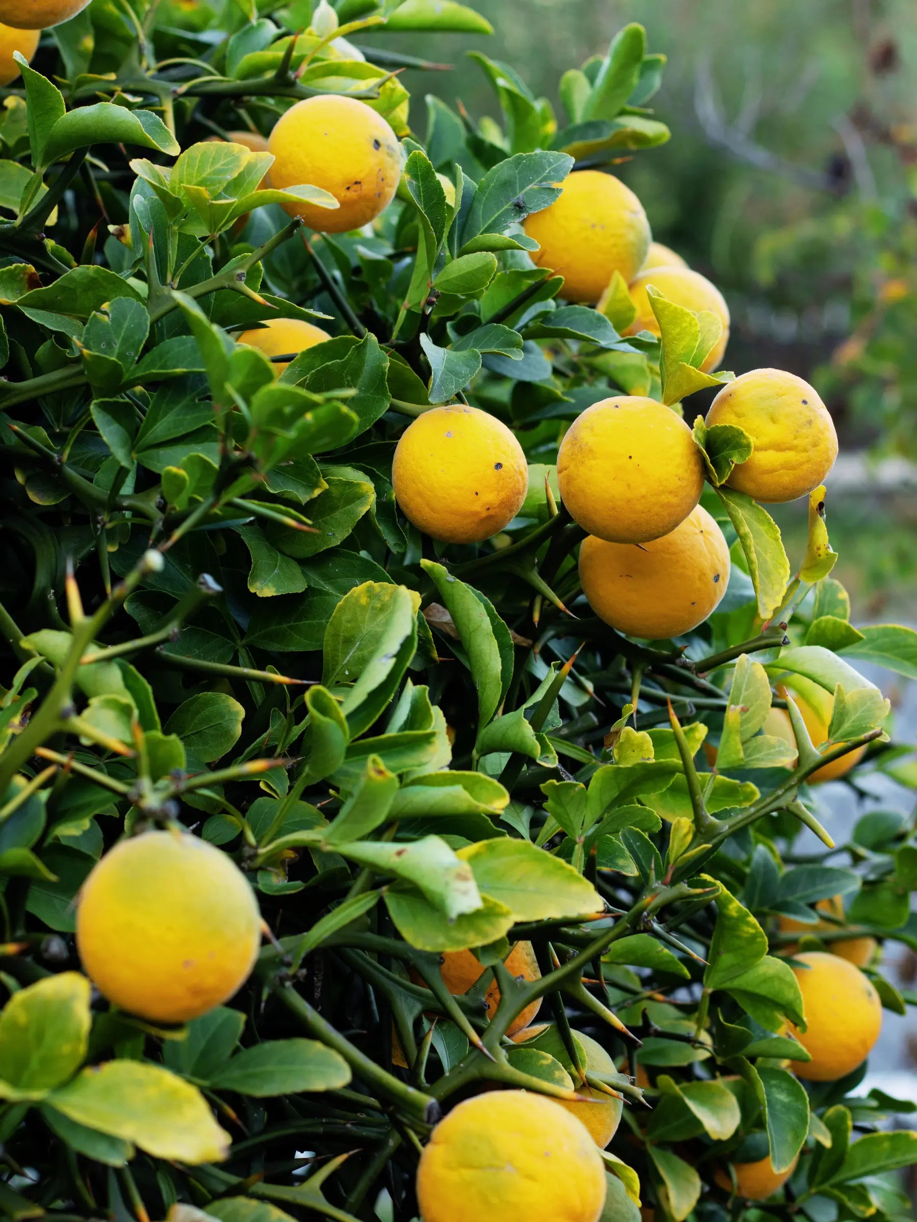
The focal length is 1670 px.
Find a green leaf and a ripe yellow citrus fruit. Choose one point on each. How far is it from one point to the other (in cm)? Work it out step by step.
Green leaf: at (144, 1111), depth ≈ 36.5 cm
Ripe yellow citrus fruit: at (166, 926), depth ≈ 37.4 cm
Offset across the image ≈ 3.9 cm
Depth offset = 37.4 − 36.5 = 0.9 cm
Straight-line distance = √(offset across the image² + depth offset²) = √(3.9² + 0.9²) = 4.0 cm
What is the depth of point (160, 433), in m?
0.478
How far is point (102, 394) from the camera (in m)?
0.485
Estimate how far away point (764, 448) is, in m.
0.496
